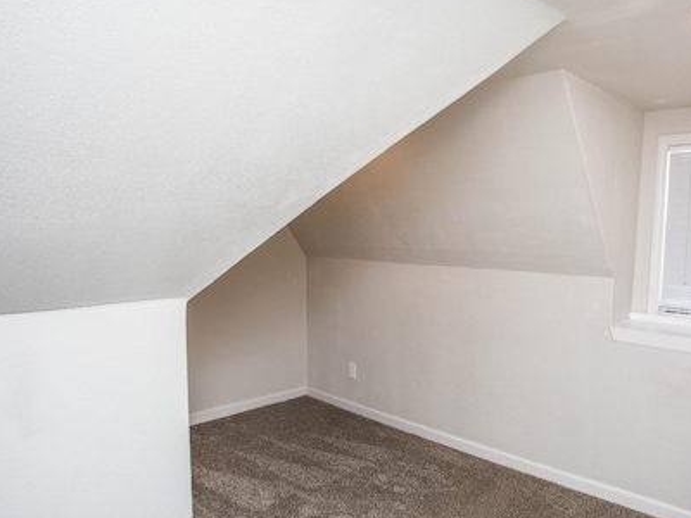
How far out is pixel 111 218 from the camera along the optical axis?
5.33ft

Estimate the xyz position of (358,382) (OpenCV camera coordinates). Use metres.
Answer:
(0.11, 0.91, 4.18)

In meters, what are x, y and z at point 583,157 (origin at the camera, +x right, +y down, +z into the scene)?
(1.06, -0.45, 2.46)

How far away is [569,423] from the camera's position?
292 cm

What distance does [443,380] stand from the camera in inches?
140

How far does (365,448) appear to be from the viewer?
3.52 metres

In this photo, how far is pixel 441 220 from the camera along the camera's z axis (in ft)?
10.6

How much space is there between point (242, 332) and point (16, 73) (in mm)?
3276

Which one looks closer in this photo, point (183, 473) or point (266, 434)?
point (183, 473)

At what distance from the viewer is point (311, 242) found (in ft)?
14.3

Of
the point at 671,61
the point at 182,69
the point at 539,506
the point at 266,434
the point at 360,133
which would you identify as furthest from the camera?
the point at 266,434

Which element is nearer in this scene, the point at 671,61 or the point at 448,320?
the point at 671,61

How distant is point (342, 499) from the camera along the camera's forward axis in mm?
2854

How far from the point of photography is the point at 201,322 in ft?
13.3

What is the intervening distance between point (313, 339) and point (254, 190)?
9.74ft

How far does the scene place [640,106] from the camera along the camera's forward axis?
9.05 feet

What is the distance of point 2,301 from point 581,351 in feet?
8.19

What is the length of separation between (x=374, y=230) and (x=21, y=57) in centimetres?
272

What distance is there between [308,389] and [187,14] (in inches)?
149

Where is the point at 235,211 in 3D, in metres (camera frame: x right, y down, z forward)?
(-0.33, -0.14, 1.81)

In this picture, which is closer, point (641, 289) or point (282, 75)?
point (282, 75)

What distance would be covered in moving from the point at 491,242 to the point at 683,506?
5.28ft

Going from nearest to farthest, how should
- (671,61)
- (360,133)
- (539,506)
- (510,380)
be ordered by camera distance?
(360,133), (671,61), (539,506), (510,380)
